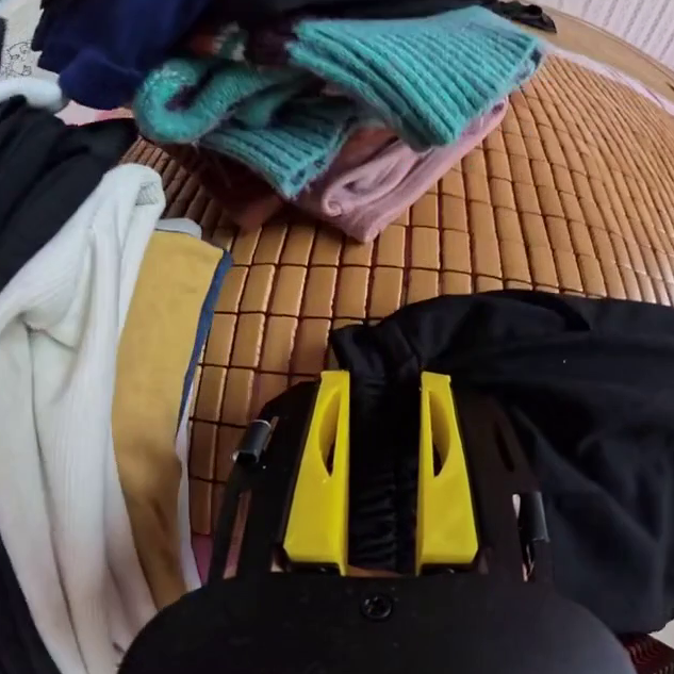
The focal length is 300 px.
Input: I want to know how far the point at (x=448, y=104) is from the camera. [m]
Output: 0.116 metres
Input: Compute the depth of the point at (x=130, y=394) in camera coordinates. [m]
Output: 0.126 metres
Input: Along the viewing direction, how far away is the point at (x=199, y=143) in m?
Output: 0.147 metres
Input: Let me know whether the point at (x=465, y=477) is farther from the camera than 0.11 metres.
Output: no
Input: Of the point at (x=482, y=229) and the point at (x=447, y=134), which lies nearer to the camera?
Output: the point at (x=447, y=134)
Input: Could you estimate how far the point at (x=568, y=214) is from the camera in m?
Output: 0.213 metres
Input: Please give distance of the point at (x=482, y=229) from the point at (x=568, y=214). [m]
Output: 0.099 metres
